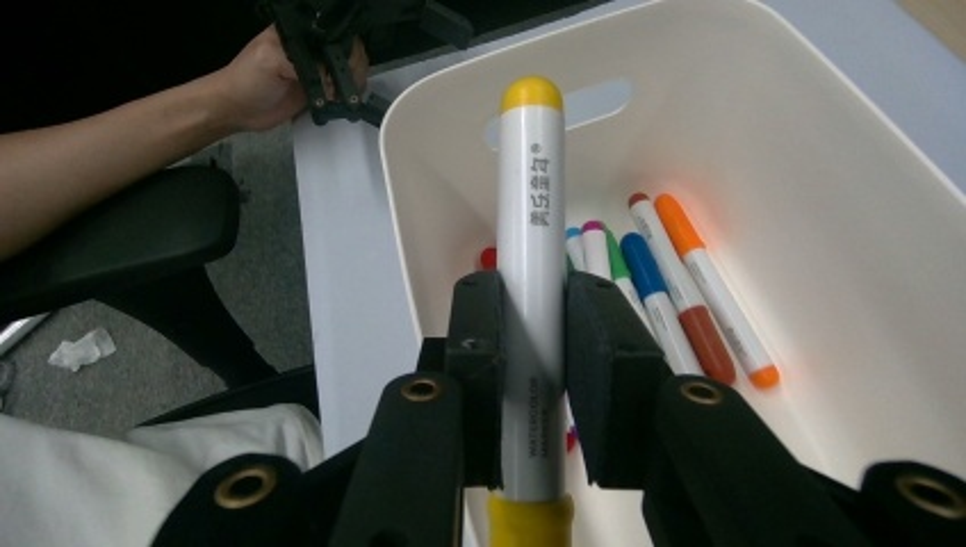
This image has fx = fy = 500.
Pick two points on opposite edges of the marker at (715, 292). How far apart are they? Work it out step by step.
Actual span ≈ 13.1 cm
Edge pixels: (660, 197), (770, 386)
Span in pixels = sqrt((770 - 660)^2 + (386 - 197)^2) = 219 px
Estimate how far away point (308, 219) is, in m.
0.385
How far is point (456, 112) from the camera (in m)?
0.244
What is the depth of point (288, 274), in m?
1.190
